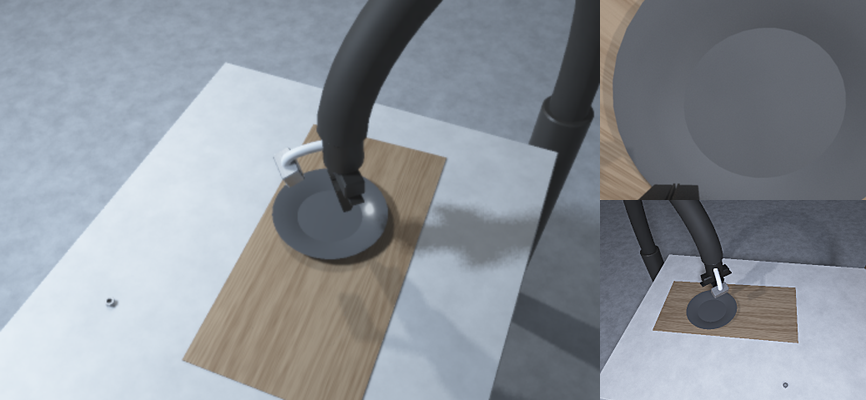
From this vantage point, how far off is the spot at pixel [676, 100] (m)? 0.149 metres.
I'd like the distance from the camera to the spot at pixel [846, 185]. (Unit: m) 0.159 metres.
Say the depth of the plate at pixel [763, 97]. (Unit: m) 0.148 metres.
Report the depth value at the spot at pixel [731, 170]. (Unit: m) 0.168 metres.
